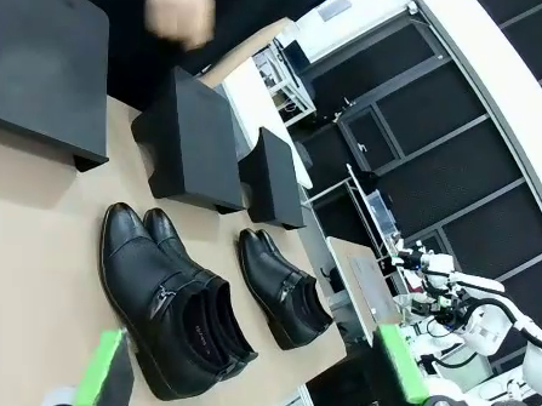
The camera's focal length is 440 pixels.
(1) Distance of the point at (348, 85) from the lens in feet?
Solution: 18.4
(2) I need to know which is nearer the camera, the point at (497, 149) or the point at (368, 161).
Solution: point at (497, 149)
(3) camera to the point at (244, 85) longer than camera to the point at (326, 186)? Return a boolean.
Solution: False
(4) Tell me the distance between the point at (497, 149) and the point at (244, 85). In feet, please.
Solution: 13.1
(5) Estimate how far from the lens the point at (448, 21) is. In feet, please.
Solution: 15.7
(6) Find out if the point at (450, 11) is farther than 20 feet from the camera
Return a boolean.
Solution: False
